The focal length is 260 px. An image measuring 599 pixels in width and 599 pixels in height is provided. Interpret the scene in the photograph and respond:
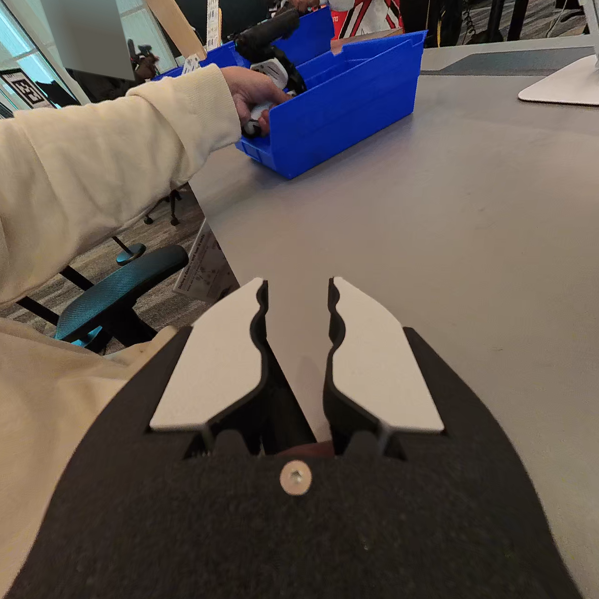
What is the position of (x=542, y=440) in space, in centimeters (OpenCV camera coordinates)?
(12.9, 7.5, 13.6)

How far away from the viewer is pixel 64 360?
26.5 cm

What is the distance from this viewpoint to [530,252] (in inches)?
8.33

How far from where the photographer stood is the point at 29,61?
3.339 meters

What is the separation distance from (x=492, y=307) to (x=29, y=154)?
0.477m

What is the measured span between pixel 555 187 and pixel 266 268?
0.299 meters

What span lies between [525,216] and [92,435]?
33.1 centimetres

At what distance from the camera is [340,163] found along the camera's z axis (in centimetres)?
41.5

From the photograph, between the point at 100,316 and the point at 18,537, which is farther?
the point at 100,316

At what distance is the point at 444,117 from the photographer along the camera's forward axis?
416mm

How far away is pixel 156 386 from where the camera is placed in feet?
0.232

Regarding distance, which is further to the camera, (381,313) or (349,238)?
(349,238)

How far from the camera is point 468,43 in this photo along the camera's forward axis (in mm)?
2161

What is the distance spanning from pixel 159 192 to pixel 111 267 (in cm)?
211.5

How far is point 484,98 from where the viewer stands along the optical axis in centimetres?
41.8

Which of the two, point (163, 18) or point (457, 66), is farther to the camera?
point (163, 18)

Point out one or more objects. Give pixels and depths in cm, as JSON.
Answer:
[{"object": "cream sleeve", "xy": [109, 152], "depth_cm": 32.3}, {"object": "grey counter", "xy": [457, 232], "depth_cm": 24.8}, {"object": "chair armrest", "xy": [122, 281], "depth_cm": 43.3}]

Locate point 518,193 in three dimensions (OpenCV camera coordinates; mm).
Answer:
(220, -106, 258)
